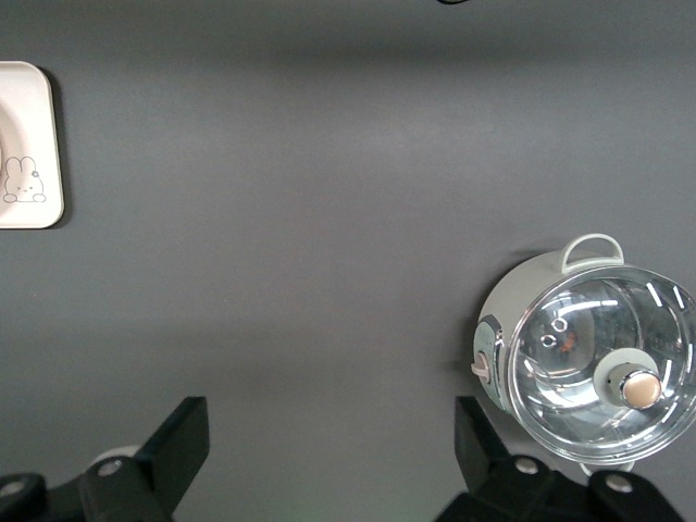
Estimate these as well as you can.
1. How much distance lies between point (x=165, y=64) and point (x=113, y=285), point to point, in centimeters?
31.6
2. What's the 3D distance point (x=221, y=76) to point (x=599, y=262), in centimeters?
53.3
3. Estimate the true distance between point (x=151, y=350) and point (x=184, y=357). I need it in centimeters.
4.9
